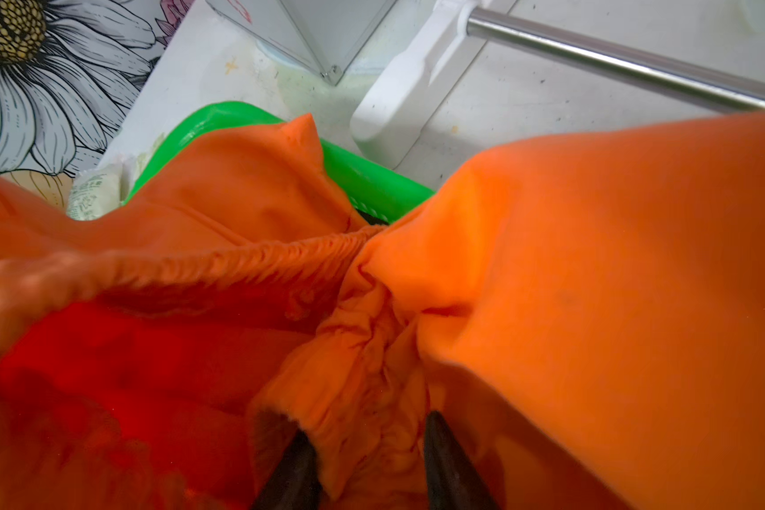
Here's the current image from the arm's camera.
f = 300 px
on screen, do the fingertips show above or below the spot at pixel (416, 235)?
below
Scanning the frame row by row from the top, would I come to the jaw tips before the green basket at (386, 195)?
no
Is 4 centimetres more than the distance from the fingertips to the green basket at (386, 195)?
no
